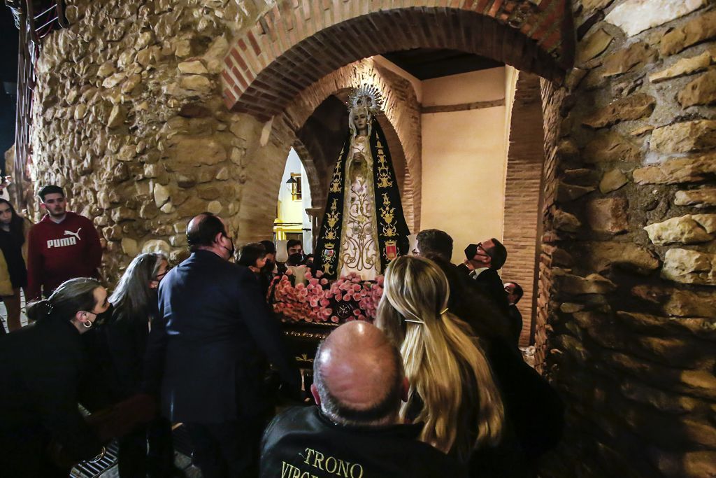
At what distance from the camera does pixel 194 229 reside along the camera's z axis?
2051 millimetres

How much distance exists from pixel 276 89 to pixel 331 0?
0.99 m

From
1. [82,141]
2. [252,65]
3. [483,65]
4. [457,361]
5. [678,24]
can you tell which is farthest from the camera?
[483,65]

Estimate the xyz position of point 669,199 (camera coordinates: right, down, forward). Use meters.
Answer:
(1.54, -0.20, 1.90)

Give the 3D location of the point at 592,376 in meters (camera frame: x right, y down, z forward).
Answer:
(1.33, 0.78, 2.19)

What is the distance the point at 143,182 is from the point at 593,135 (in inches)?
149

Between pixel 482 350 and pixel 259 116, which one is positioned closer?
pixel 482 350

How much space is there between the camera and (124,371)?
212cm

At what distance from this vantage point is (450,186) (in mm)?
8094

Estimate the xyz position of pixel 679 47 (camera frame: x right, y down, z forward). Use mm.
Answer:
(1556, -922, 1862)

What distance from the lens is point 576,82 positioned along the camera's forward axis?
2271 millimetres

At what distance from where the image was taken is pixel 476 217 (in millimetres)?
7887

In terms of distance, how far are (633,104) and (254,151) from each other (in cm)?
315

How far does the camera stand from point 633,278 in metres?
2.00

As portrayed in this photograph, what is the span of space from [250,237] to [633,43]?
3390mm

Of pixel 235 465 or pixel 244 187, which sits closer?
pixel 235 465

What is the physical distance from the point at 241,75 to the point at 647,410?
3771 millimetres

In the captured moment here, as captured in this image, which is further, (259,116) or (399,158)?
(399,158)

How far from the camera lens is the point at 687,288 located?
182 centimetres

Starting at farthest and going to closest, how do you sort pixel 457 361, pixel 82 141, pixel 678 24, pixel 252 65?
1. pixel 82 141
2. pixel 252 65
3. pixel 678 24
4. pixel 457 361

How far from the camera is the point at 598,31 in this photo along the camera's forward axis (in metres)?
2.16

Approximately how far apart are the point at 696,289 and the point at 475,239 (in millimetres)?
6223

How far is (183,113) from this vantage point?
3.61m
